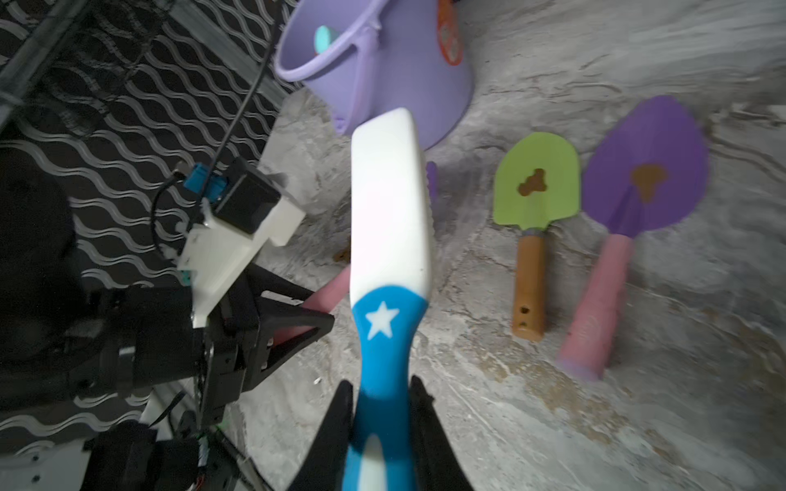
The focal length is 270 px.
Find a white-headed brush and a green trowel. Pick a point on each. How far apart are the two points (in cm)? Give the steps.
White-headed brush: at (389, 192), depth ≈ 11.7 cm
Green trowel: at (538, 178), depth ≈ 27.1 cm
Offset across the image ≈ 15.7 cm
Depth offset = 27.1 - 11.7 = 15.4 cm
Distance = √(offset across the image² + depth offset²) = √(15.7² + 15.4²) = 22.0 cm
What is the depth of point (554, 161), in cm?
26.5
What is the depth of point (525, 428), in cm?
21.2
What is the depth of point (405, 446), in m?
0.07
